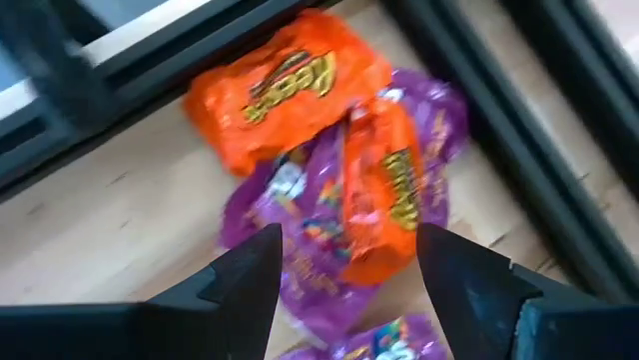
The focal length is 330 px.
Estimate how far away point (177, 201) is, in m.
0.152
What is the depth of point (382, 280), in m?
0.138
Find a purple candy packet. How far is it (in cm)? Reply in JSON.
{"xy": [404, 339], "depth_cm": 14.7}
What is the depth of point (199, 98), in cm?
14.6
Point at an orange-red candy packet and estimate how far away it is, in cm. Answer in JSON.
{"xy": [263, 101], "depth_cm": 14.5}
